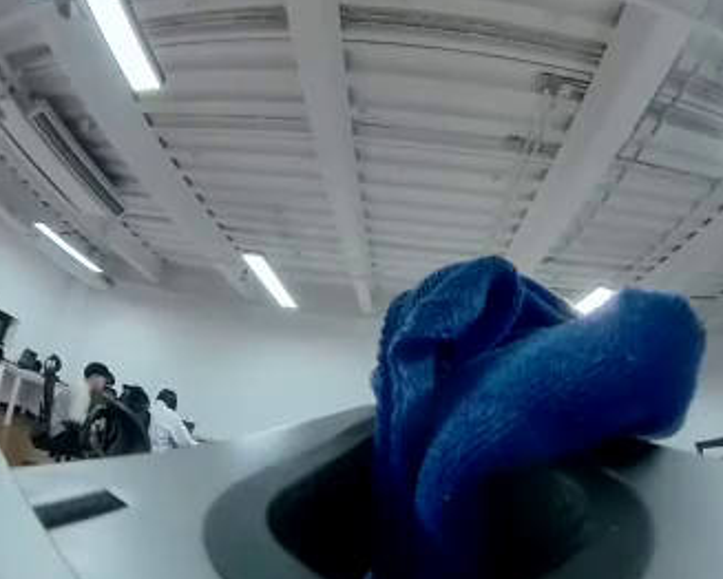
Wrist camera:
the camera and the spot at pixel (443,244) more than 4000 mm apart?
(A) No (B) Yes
A
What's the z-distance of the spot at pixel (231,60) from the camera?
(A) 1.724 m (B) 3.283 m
A
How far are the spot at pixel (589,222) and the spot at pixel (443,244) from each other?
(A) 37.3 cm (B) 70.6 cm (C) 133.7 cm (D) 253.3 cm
C
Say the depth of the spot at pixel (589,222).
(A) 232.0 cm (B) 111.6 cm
A
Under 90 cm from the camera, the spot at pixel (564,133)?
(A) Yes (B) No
B
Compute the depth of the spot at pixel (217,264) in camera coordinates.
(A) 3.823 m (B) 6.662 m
A
